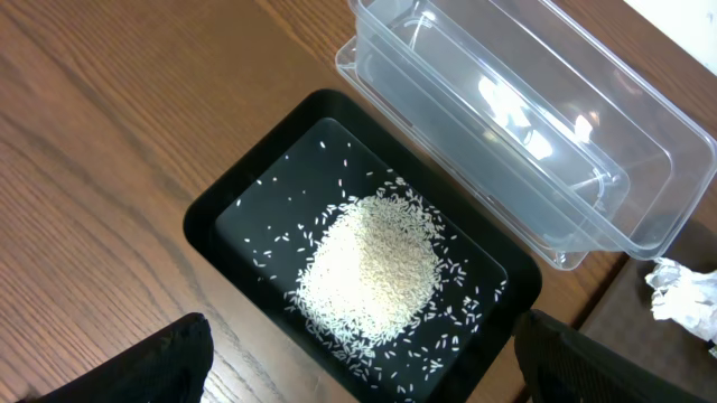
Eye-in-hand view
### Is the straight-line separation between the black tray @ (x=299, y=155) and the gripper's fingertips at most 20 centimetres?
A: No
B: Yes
A

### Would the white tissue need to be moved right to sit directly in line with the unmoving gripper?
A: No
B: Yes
A

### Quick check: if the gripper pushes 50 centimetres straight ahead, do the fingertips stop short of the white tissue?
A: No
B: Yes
A

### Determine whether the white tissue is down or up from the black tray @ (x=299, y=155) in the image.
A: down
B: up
A

